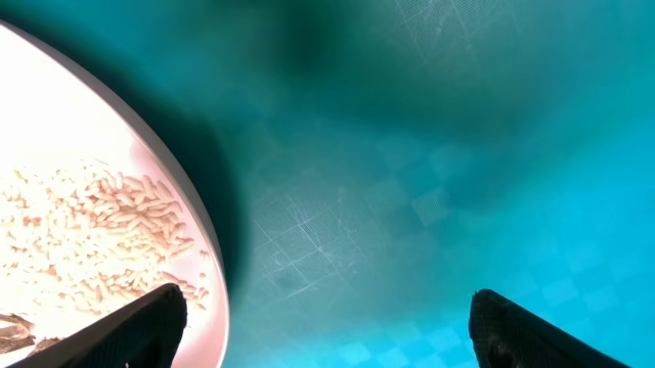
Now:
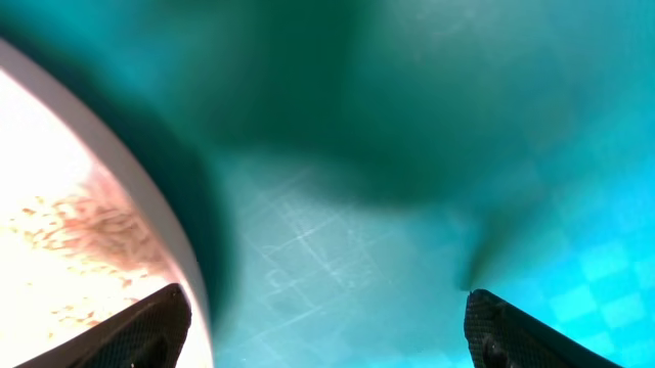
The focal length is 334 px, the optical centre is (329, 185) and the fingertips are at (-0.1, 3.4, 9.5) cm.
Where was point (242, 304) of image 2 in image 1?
[251, 280]
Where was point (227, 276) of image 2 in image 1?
[240, 255]
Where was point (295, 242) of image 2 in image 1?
[295, 229]
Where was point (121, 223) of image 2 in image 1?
[161, 208]
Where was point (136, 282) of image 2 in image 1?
[168, 258]
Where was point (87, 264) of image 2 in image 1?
[133, 241]
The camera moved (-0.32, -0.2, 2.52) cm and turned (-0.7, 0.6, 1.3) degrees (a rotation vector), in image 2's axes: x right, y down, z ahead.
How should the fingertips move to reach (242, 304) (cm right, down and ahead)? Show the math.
Match in image 1: (251, 280)
Lens distortion: small
Without the rotation = (251, 280) rotated by (0.7, -0.6, -1.3) degrees = (250, 278)
Parallax in y = 278 - 304 = -26 px
Pixels from centre = 278 - 185 = 93 px
Depth = (focal length * move down - pixels from centre * move ahead) / parallax = (334 * (-0.2) - 93 * 2.52) / (-26) = (-66.8 - 234.36) / (-26) = -301.16 / (-26) = 11.6 cm
Right of the camera = (x - centre x) * depth / focal length = (242 - 329) * 11.6 / 334 = -3.0 cm
Down from the camera = (y - centre y) * depth / focal length = (304 - 185) * 11.6 / 334 = 4.1 cm
From the fingertips = (right, down, depth) - fingertips = (-3.0, 4.1, 11.6) - (-0.1, 3.4, 9.5) = (-2.9, 0.7, 2.1) cm
Between the fingers? maybe
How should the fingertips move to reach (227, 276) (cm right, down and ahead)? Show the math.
Match in image 1: (240, 255)
Lens distortion: small
Without the rotation = (240, 255) rotated by (0.7, -0.6, -1.3) degrees = (238, 253)
Parallax in y = 253 - 276 = -23 px
Pixels from centre = 253 - 185 = 68 px
Depth = (focal length * move down - pixels from centre * move ahead) / parallax = (334 * (-0.2) - 68 * 2.52) / (-23) = (-66.8 - 171.36) / (-23) = -238.16 / (-23) = 10.4 cm
Right of the camera = (x - centre x) * depth / focal length = (227 - 329) * 10.4 / 334 = -3.2 cm
Down from the camera = (y - centre y) * depth / focal length = (276 - 185) * 10.4 / 334 = 2.8 cm
From the fingertips = (right, down, depth) - fingertips = (-3.2, 2.8, 10.4) - (-0.1, 3.4, 9.5) = (-3.1, -0.6, 0.9) cm
Between the fingers? maybe
